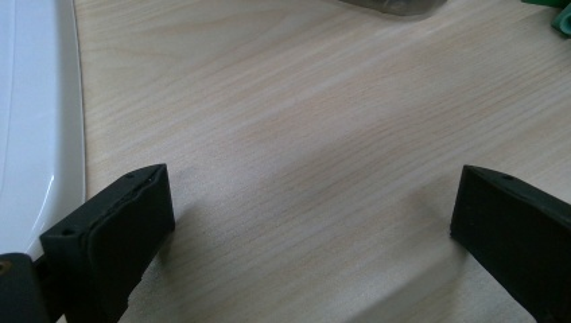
<question>The surface at <399, 131> closer than the surface at <204, 277>?</question>
<answer>no</answer>
<question>Compute the depth of the surface at <330, 183> in camera coordinates.</question>
<answer>about 10.6 centimetres</answer>
<question>If I'm looking through this camera, how far away is the white lid at pixel <30, 115>?</question>
<answer>about 10.5 centimetres</answer>
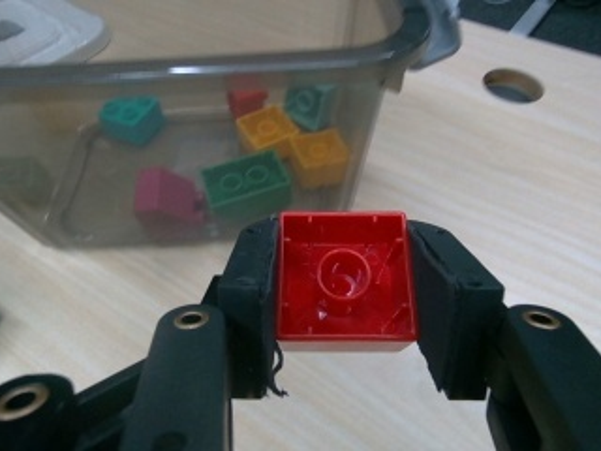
<question>The small red plastic brick at pixel <342, 279> closer than the surface at <554, 23>?</question>
<answer>yes</answer>
<question>Compute the depth of the surface at <21, 202> in camera coordinates.</question>
<answer>about 20.4 centimetres</answer>
<question>If I'm looking through this camera, how far away is the surface at <113, 72>?</question>
<answer>about 13.6 centimetres</answer>
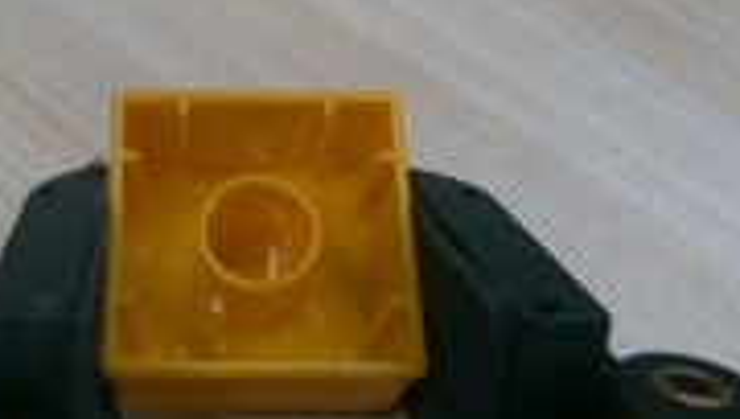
<question>The surface at <598, 367> closer than the orange-yellow brick at pixel <261, 252>?</question>
<answer>yes</answer>
<question>Compute the depth of the surface at <211, 10> in camera coordinates.</question>
<answer>about 13.0 centimetres</answer>
<question>If I'm looking through this camera, how far away is the surface at <655, 55>?</question>
<answer>about 13.9 centimetres</answer>
